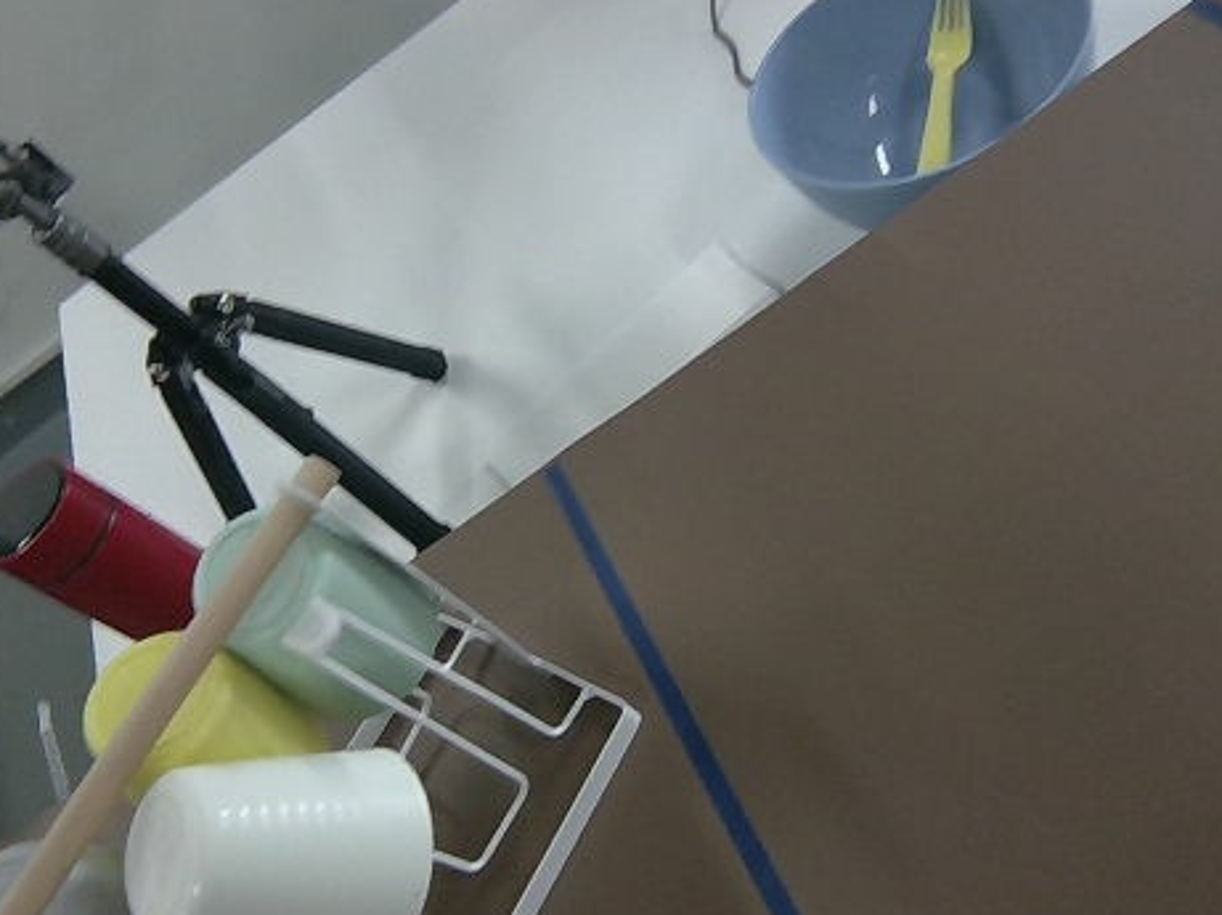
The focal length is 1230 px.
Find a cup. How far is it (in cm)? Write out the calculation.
Position in the image: (287, 855)
Edge pixels: (125, 854), (430, 854)
Apparent span = 430 − 125 = 305 px
Real span ≈ 10.1 cm
Distance from the camera = focal length × real span ÷ apparent span = 1230 × 10.1 ÷ 305 = 40.7 cm
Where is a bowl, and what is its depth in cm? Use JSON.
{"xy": [841, 78], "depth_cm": 74.7}
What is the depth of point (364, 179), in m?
1.064
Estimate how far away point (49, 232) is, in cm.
63.9
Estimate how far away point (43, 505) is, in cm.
76.1
